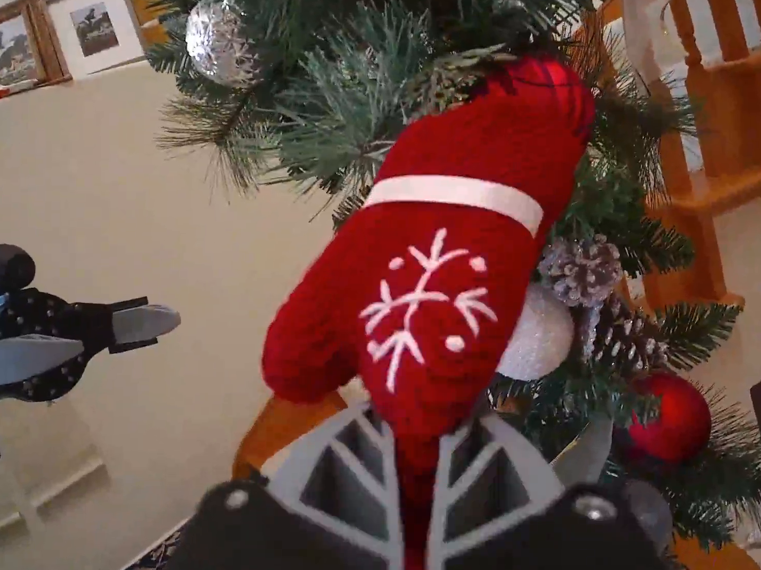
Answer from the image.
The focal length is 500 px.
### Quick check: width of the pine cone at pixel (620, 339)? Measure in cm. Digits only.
4.2

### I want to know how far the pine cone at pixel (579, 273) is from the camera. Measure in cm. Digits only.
29.0

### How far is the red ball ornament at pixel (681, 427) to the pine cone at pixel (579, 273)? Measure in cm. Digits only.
17.5

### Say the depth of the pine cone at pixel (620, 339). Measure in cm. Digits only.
32.5

